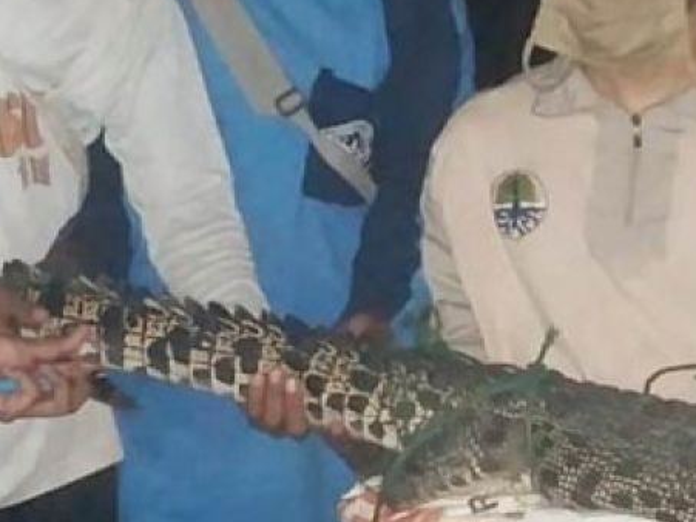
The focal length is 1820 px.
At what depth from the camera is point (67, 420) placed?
2.66 m

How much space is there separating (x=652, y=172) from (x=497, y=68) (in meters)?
1.85

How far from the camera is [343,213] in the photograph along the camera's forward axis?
2666 mm

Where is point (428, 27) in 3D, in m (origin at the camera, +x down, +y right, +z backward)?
(-0.34, 0.12, -2.67)

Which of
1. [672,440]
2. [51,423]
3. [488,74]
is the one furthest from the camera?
[488,74]

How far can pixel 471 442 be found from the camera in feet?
7.73

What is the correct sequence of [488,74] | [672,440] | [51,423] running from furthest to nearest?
1. [488,74]
2. [51,423]
3. [672,440]

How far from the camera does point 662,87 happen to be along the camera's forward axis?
2.36m

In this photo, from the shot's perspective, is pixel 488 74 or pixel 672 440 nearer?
pixel 672 440

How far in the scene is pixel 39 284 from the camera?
2.60 metres

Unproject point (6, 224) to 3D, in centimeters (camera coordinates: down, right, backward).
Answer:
(-5, -47, -260)

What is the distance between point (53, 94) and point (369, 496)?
721mm

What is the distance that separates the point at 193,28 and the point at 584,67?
1.92ft

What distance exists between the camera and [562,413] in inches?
90.1

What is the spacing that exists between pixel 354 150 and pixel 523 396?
0.52 m

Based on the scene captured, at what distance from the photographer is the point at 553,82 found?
241 centimetres

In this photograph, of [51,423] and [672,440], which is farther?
[51,423]

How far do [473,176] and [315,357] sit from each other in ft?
1.09

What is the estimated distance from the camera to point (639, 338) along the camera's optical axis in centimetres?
233

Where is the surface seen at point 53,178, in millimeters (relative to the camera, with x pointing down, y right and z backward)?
(-116, -411, -2619)

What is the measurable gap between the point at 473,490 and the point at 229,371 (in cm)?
39

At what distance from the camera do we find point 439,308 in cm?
252
